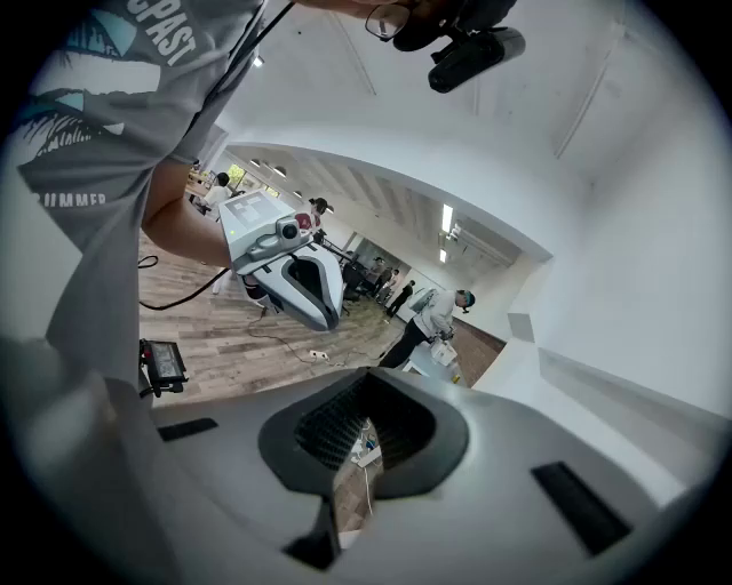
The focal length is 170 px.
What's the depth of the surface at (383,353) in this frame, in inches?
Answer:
123.8
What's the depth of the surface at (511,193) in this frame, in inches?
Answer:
39.8
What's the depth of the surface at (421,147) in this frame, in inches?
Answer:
52.2
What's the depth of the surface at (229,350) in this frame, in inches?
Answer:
47.4
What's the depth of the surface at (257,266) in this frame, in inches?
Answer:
6.9
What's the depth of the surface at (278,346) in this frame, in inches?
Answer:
65.3
